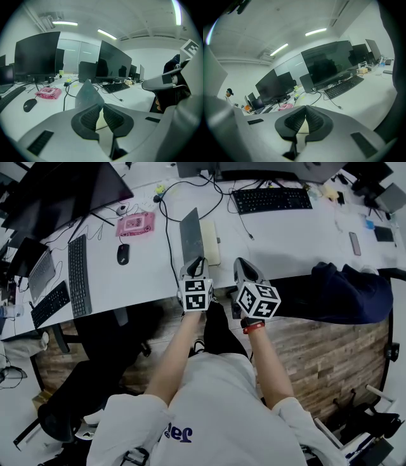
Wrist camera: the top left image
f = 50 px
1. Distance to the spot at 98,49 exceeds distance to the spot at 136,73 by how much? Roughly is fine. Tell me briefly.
186 cm.
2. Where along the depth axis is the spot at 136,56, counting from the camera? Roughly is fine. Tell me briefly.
It's about 247 cm away.
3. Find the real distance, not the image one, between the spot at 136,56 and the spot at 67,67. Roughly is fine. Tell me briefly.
Looks like 426 cm.
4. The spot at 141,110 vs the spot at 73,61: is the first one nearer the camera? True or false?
true
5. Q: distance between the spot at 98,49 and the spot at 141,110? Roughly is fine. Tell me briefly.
The distance is about 363 cm.
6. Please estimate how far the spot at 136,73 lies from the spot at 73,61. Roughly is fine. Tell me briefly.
Roughly 308 cm in a straight line.
